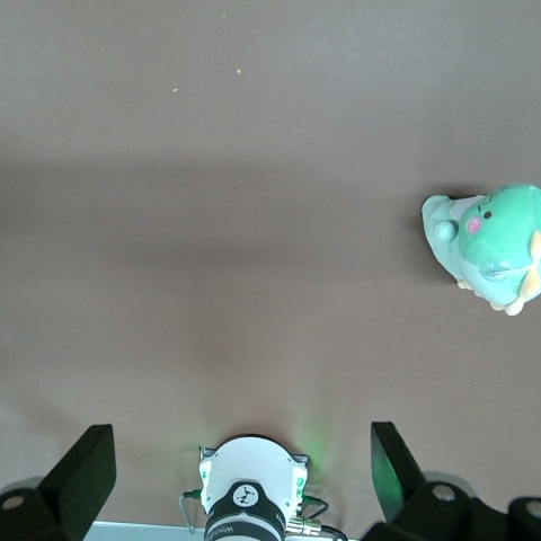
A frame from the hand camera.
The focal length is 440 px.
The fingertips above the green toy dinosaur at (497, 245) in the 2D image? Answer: no
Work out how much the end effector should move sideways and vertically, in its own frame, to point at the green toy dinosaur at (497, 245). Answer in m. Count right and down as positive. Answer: 0.232, -0.056
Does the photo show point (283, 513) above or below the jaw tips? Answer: below
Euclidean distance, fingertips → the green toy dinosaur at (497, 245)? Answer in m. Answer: 0.355
